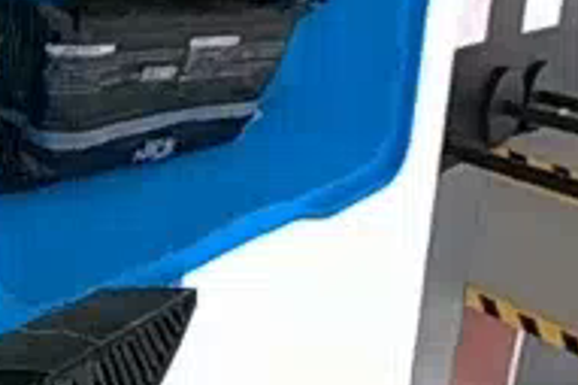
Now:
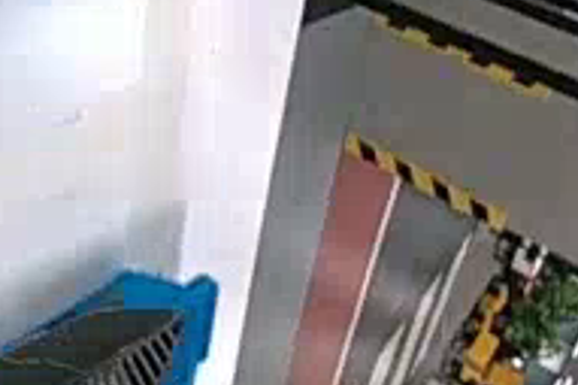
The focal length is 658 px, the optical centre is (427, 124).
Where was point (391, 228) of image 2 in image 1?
[519, 384]
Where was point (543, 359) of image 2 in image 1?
out of view
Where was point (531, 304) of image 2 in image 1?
out of view
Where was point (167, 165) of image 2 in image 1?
out of view
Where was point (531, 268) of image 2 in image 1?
out of view
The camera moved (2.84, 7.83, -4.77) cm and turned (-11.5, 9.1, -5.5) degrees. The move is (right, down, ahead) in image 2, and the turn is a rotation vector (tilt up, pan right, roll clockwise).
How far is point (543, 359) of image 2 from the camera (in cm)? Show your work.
In image 1: out of view, so can't triangulate
Depth by eye: about 1015.8 cm
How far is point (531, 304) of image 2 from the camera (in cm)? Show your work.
In image 1: out of view, so can't triangulate
Depth by eye: about 1032.6 cm
